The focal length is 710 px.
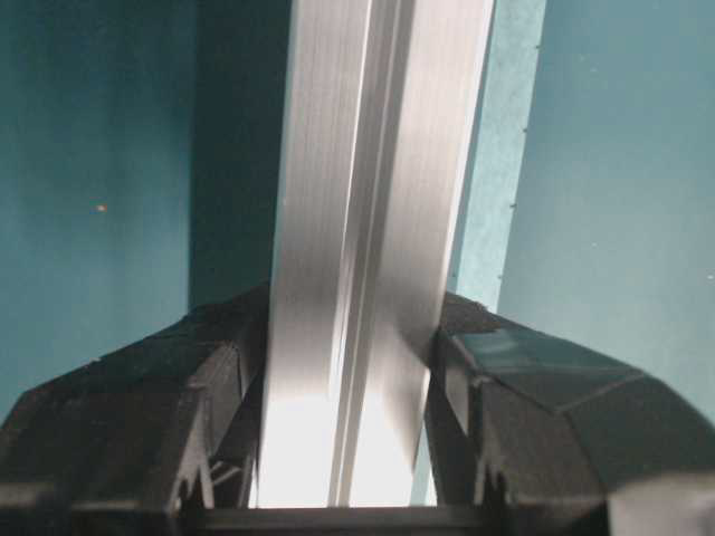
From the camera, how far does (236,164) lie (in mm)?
182

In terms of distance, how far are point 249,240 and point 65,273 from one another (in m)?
0.050

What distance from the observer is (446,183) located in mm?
114

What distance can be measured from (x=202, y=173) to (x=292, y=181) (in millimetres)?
76

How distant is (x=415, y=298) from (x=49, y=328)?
0.121 m

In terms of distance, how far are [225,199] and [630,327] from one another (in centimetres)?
11.7

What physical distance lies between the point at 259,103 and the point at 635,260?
0.108 meters

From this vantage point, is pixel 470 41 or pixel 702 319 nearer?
pixel 470 41

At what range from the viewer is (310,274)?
0.117 m

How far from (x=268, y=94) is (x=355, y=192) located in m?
0.071

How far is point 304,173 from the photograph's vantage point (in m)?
0.113

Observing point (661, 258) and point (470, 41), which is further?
point (661, 258)

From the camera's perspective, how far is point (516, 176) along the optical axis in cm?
18.4

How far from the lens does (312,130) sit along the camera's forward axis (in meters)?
0.111

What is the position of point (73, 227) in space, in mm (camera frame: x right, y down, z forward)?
(-71, -10, 186)

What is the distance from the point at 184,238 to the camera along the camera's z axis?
7.40 inches

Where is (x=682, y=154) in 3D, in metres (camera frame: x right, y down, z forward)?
(0.087, -0.028, 0.183)

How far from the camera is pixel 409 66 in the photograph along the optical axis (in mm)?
108

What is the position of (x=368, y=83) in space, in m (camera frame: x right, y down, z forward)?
(0.004, -0.028, 0.110)

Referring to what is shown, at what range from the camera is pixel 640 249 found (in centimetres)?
19.1
